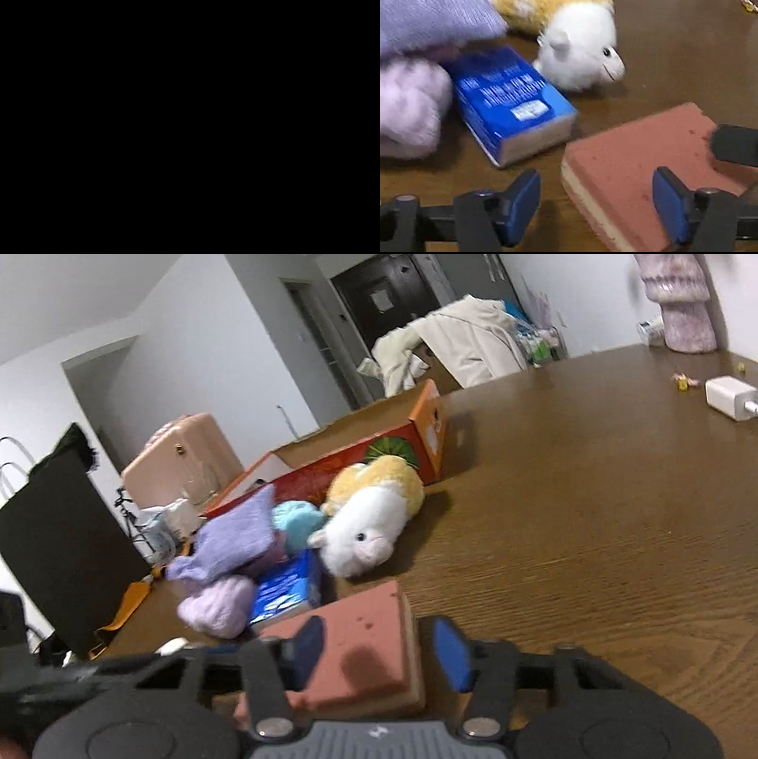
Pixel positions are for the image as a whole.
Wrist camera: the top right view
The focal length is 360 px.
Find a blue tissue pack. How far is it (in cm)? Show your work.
Position in the image: (513, 100)
Edges: (463, 119), (549, 83)
Apparent size = sqrt((549 - 463)^2 + (119 - 83)^2) = 93 px
Actual size: about 5.6 cm
Depth = focal length * actual size / apparent size = 360 * 5.6 / 93 = 21.7 cm
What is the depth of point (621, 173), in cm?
16.9
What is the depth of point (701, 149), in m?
0.194
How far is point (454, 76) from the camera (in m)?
0.206
